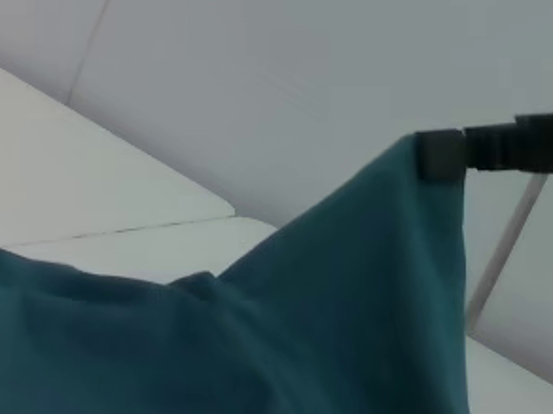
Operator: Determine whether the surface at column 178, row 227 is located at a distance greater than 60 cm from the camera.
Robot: Yes
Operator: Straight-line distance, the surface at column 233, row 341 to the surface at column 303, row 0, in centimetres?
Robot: Roughly 42.1 cm
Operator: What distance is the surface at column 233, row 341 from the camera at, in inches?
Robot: Roughly 19.8 in
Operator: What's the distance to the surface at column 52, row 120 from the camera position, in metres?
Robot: Roughly 0.894 m
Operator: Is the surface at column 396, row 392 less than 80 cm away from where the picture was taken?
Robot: Yes
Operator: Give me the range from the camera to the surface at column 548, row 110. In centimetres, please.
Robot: Roughly 79.6 cm
